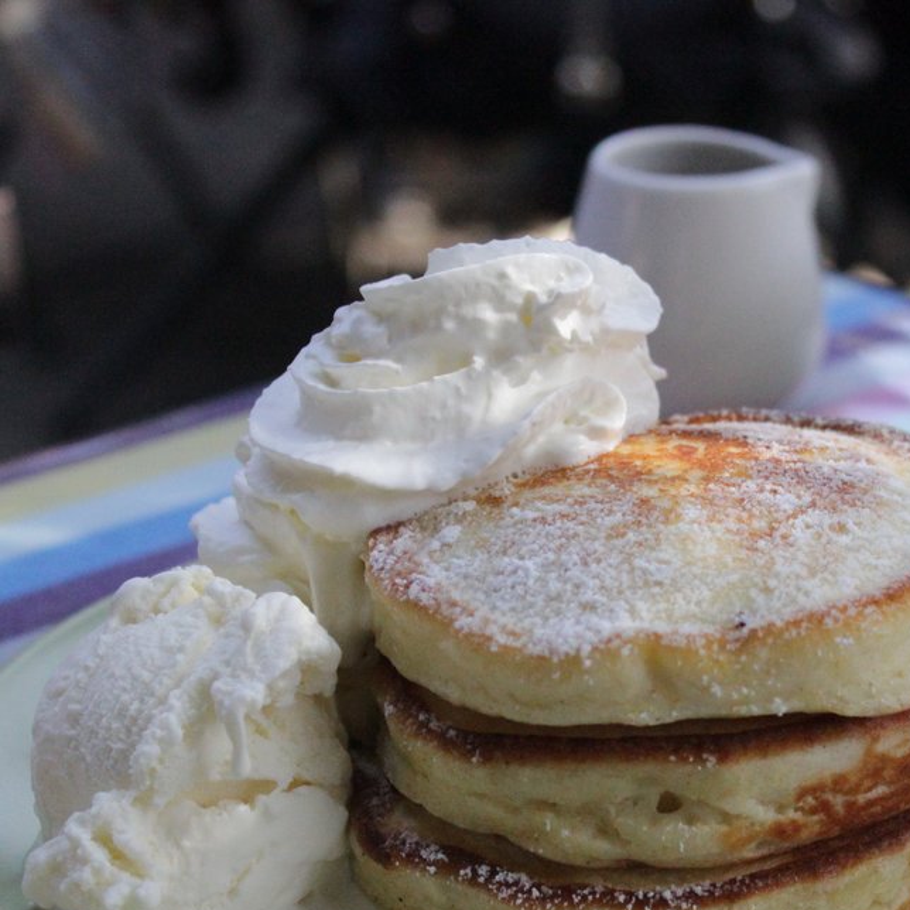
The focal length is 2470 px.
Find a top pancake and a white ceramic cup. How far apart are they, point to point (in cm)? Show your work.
Top pancake: pixel (694, 577), depth: about 38.9 cm
White ceramic cup: pixel (712, 257), depth: about 58.0 cm
Gap in the image plane: about 7.5 cm
Depth gap = 58.0 - 38.9 = 19.1 cm
Distance = sqrt(gap in the image plane^2 + depth gap^2) = sqrt(7.5^2 + 19.1^2) = 20.5 cm
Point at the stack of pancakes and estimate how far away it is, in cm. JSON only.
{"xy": [677, 705], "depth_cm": 37.5}
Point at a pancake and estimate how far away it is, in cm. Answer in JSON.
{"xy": [652, 905], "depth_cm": 38.3}
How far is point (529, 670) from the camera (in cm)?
37.5
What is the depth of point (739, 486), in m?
0.417
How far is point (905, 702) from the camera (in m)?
0.386
